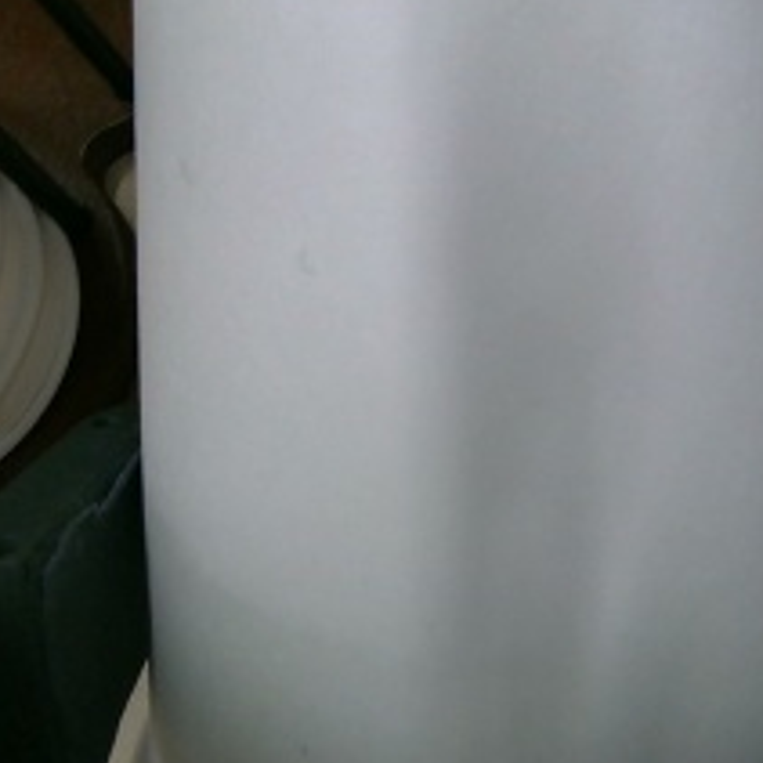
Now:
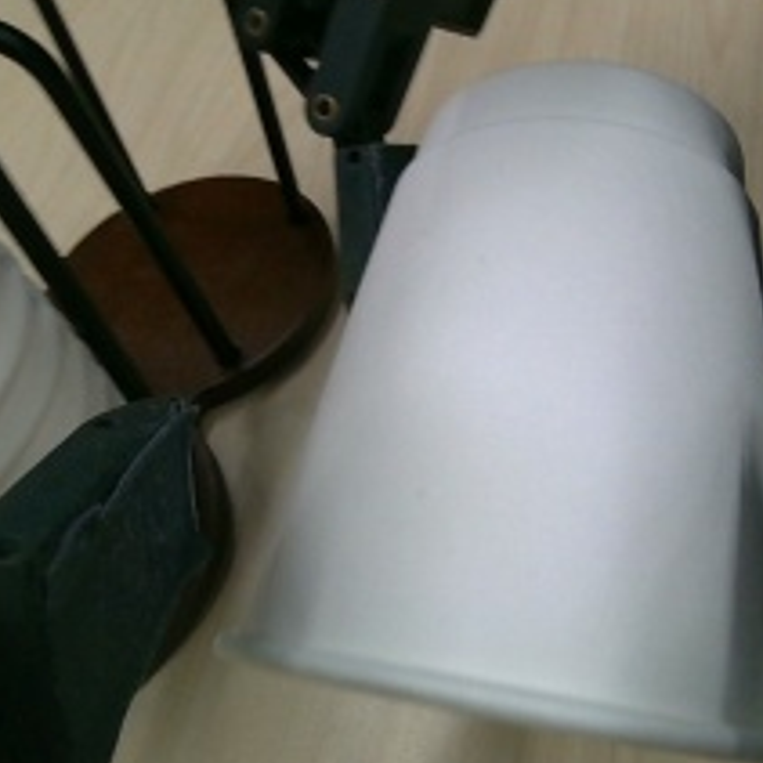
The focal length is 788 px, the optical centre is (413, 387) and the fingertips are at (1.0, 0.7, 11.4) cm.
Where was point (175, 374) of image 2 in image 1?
[60, 112]
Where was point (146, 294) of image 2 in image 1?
[15, 2]
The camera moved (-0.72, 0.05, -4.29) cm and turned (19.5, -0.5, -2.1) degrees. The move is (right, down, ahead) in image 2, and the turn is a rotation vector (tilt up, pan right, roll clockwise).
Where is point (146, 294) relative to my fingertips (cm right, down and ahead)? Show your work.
In image 1: (15, 2)
Lens distortion: small
With the camera's turn undone = (15, 2) rotated by (-19.5, 0.5, 2.1) degrees = (70, 285)
Parallax in x = 70 - 146 = -76 px
Pixels from centre = 70 - 413 = -343 px
Depth = (focal length * move right - pixels from centre * move ahead) / parallax = (788 * (-0.72) - (-343) * (-4.29)) / (-76) = (-567.36 - 1471.47) / (-76) = -2038.83 / (-76) = 26.8 cm
Right of the camera = (x - centre x) * depth / focal length = (146 - 413) * 26.8 / 788 = -9.1 cm
Down from the camera = (y - centre y) * depth / focal length = (294 - 387) * 26.8 / 788 = -3.2 cm
From the fingertips = (right, down, depth) - fingertips = (-9.1, -3.2, 26.8) - (1.0, 0.7, 11.4) = (-10.1, -3.9, 15.4) cm
Would closing now pinch that exact spot? no
